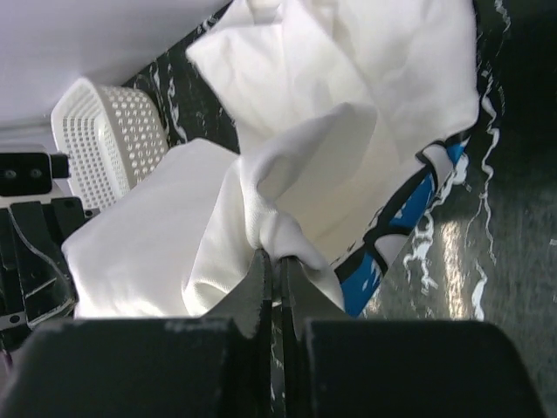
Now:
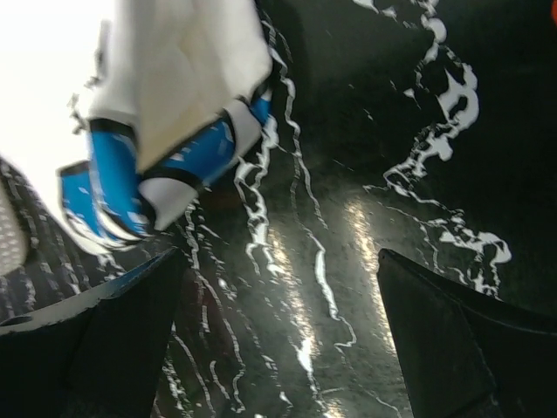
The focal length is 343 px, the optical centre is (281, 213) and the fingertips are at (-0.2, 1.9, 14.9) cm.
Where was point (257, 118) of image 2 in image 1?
[451, 159]
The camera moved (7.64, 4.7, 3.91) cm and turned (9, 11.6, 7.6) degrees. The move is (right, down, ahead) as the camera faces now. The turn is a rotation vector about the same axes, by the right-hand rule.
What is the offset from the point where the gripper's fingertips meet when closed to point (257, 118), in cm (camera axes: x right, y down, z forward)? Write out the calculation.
In image 1: (451, 159)
Lens distortion: small
Without the rotation = (451, 159) rotated by (-9, -11.6, -7.6) degrees = (365, 200)
Shift in x = 365 − 257 = 108 px
Pixels from centre = 365 − 281 = 84 px
Depth = (focal length × move right − pixels from centre × move ahead) / shift = (343 × 7.64 − 84 × 3.91) / 108 = (2620.52 − 328.44) / 108 = 2292.08 / 108 = 21.2 cm
Right of the camera = (x − centre x) × depth / focal length = (257 − 281) × 21.2 / 343 = -1.5 cm
Down from the camera = (y − centre y) × depth / focal length = (118 − 213) × 21.2 / 343 = -5.9 cm
From the fingertips = (right, down, depth) − fingertips = (-1.5, -5.9, 21.2) − (-0.2, 1.9, 14.9) = (-1.3, -7.8, 6.3) cm
Between the fingers? no
